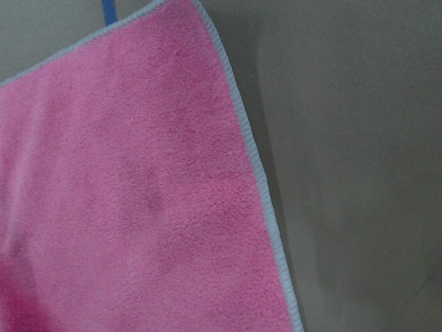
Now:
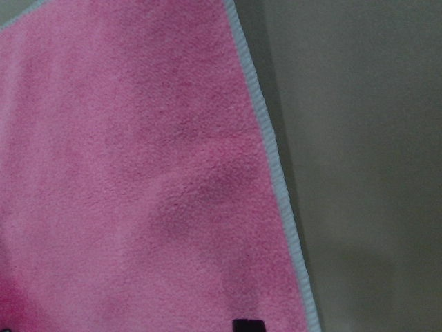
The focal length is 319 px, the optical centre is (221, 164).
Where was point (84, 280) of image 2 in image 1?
[99, 297]
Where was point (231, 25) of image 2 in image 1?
[228, 85]
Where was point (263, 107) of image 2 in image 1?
[256, 155]
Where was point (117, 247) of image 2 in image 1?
[128, 269]
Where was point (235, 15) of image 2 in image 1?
[232, 77]
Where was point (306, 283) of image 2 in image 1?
[295, 307]
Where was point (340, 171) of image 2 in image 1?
[322, 211]
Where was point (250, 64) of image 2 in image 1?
[245, 119]
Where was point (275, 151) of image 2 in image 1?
[267, 192]
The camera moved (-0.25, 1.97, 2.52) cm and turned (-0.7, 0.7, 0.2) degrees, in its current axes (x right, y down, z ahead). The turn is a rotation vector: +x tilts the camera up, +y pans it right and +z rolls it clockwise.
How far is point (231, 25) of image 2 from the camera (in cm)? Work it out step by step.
Match in image 1: (228, 85)
Lens distortion: small
With the camera's turn undone = (228, 85) rotated by (0.7, -0.7, -0.2) degrees = (224, 81)
Disparity in y = 81 − 25 = 56 px
Pixels from centre = 81 − 164 = -83 px
Depth = (focal length × move down − pixels from centre × move ahead) ÷ disparity = (319 × 1.97 − (-83) × 2.52) ÷ 56 = (628.43 − (-209.16)) ÷ 56 = 837.59 ÷ 56 = 15.0 cm
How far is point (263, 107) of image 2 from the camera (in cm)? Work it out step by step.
Match in image 1: (256, 155)
Lens distortion: small
With the camera's turn undone = (256, 155) rotated by (0.7, -0.7, -0.2) degrees = (252, 151)
Disparity in y = 151 − 107 = 44 px
Pixels from centre = 151 − 164 = -13 px
Depth = (focal length × move down − pixels from centre × move ahead) ÷ disparity = (319 × 1.97 − (-13) × 2.52) ÷ 44 = (628.43 − (-32.76)) ÷ 44 = 661.19 ÷ 44 = 15.0 cm
